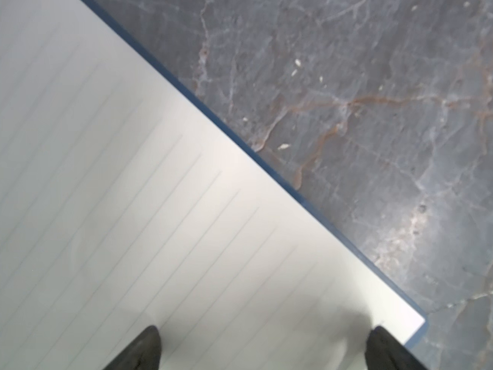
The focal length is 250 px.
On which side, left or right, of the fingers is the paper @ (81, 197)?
left
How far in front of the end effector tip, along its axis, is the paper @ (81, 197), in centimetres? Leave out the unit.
2.0
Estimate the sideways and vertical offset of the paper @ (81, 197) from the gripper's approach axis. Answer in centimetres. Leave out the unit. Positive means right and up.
(-6.8, 4.4)
